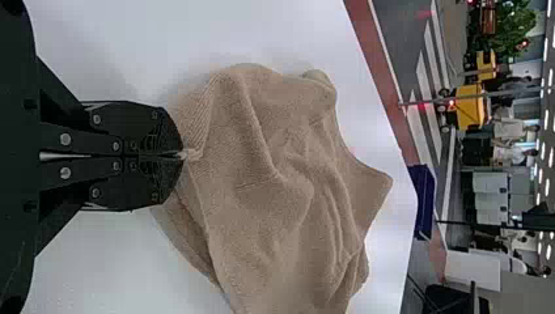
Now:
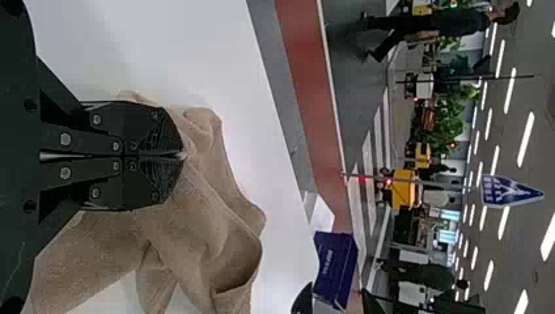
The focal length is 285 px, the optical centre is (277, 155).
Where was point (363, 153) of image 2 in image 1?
[418, 78]
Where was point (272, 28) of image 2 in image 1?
out of view
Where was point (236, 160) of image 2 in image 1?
hidden
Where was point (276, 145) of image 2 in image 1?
[363, 77]
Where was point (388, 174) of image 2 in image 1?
[448, 95]
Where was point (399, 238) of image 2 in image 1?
[471, 161]
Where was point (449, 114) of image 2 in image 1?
[515, 7]
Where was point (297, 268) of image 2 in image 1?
[400, 206]
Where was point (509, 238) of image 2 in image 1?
out of view
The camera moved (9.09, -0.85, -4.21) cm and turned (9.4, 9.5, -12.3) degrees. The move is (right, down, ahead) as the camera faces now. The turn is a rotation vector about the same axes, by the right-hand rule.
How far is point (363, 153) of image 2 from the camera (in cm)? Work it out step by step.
Match in image 1: (418, 78)
Lens distortion: small
With the camera's turn undone = (418, 78) rotated by (-9.4, -9.5, 12.3) degrees = (368, 154)
Shift in x = 368 - 363 = 5 px, too small to triangulate
Depth ~ 464.9 cm
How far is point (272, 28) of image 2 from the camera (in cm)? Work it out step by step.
Match in image 1: out of view, so can't triangulate
Depth ~ 205.5 cm
